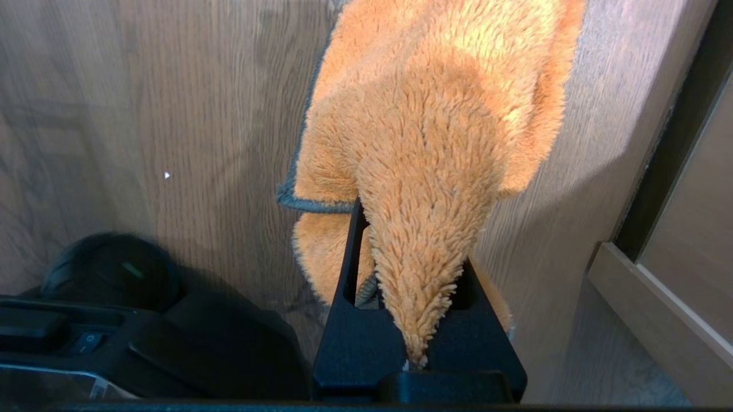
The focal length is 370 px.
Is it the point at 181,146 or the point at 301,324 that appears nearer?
the point at 181,146

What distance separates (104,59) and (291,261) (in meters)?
0.337

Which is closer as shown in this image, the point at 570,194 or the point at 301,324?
the point at 570,194

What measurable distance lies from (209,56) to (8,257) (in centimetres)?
46.2

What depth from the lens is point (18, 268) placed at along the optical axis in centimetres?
55.0

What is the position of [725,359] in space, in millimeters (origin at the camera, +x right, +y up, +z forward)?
(314, -135, 312)

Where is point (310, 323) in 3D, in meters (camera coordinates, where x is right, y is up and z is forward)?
(-0.089, -0.182, 0.562)

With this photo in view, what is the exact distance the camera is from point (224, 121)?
1.430 ft

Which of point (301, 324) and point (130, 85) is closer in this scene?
point (130, 85)

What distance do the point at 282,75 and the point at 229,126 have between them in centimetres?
9.3

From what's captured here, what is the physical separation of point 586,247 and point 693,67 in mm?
233

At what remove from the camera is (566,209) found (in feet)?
1.505

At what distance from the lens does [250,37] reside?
0.393 m

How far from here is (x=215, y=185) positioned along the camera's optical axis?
47.6cm

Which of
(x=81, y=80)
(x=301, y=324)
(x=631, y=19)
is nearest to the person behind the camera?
(x=631, y=19)

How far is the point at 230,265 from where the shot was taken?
529 millimetres

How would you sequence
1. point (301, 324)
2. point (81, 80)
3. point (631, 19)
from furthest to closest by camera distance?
point (301, 324)
point (81, 80)
point (631, 19)

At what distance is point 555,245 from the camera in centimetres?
48.0

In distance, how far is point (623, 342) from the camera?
542 millimetres

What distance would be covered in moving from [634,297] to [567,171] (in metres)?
0.165

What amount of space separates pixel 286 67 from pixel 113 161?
0.270 metres

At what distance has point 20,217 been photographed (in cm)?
51.3

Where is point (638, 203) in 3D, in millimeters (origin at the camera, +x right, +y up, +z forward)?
(334, 3, 442)
